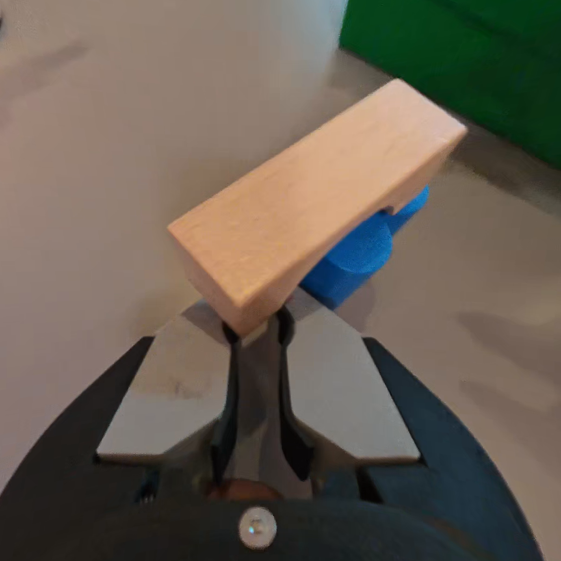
[INFO] the point at (114, 426) or the point at (98, 223) in front: the point at (114, 426)
[INFO] camera range to the point at (110, 45): 21.8 centimetres
[INFO] deeper object, the point at (359, 53) vs the point at (65, 338): the point at (359, 53)
[INFO] the point at (172, 263) camera distance: 16.8 centimetres
[INFO] the point at (110, 45) / the point at (172, 263) distance: 16.5 centimetres
